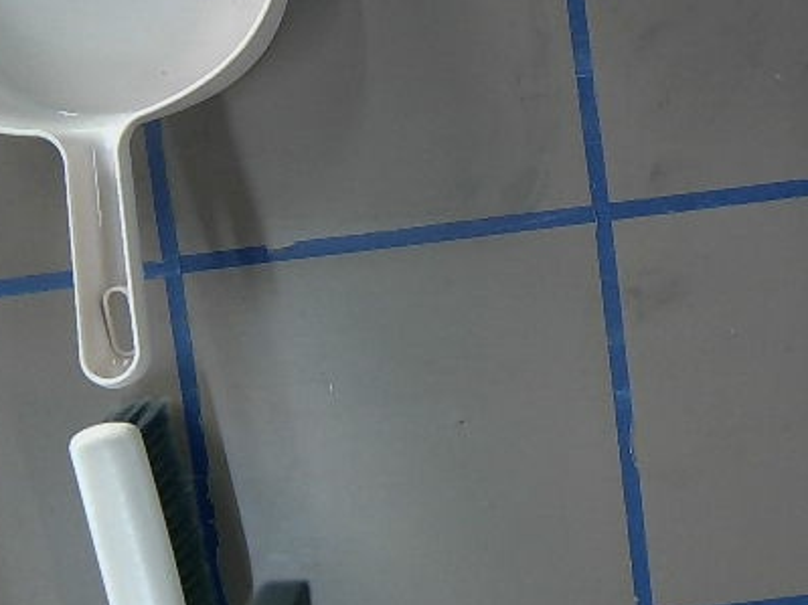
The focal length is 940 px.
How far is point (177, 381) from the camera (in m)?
0.531
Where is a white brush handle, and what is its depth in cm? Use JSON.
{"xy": [108, 456], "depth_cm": 47.9}
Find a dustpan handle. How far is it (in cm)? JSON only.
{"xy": [100, 177], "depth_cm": 47.1}
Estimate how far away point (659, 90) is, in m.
0.518
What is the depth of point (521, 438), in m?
0.533
